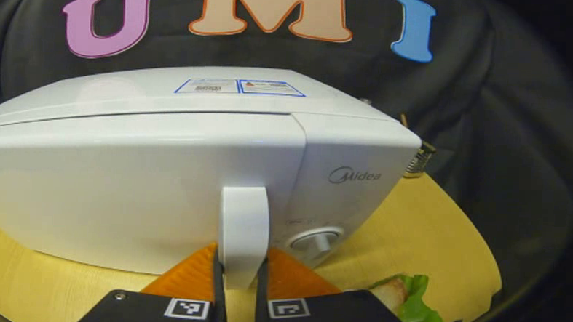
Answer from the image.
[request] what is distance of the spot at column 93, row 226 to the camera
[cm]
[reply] 11.7cm
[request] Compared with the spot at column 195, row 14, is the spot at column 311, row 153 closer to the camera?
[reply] Yes
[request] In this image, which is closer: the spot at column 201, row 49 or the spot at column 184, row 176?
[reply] The spot at column 184, row 176
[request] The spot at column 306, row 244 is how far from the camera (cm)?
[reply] 17.1cm
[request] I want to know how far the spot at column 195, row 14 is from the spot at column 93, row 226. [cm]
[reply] 47.6cm
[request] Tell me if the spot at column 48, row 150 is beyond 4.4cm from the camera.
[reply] Yes
